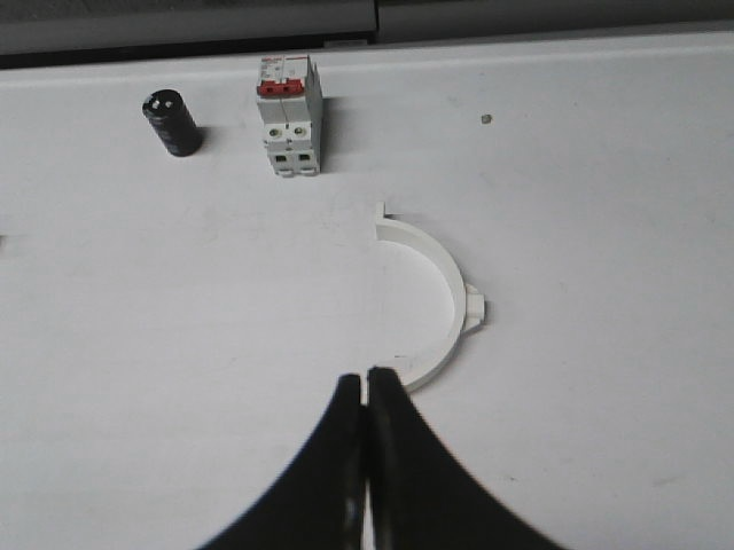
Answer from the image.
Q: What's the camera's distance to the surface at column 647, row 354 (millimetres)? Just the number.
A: 349
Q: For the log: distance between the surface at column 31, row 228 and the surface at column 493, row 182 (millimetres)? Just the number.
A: 350
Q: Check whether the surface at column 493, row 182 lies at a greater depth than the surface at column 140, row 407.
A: Yes.
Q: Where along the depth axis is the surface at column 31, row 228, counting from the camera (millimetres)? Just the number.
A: 432
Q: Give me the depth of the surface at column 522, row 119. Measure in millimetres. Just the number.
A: 441
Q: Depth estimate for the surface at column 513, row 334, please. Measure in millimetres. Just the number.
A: 362
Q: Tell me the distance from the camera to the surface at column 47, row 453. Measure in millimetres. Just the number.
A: 352
